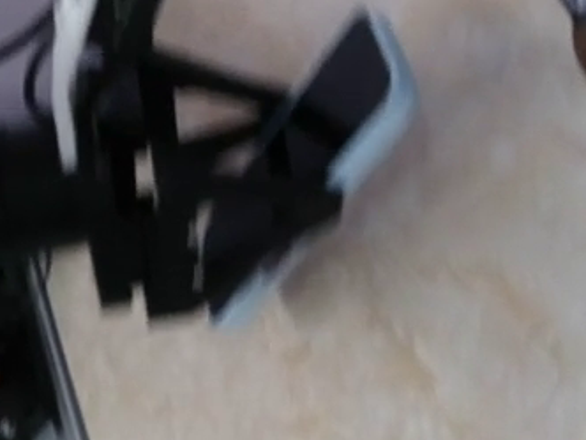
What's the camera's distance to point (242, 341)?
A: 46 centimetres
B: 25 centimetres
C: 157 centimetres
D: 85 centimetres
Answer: A
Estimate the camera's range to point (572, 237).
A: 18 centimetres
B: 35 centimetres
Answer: B
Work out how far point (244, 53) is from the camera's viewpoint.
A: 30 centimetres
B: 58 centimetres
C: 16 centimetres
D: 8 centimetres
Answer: B
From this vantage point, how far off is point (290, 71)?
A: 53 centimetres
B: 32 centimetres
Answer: A
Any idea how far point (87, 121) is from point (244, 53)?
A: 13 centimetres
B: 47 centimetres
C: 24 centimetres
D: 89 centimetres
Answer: C
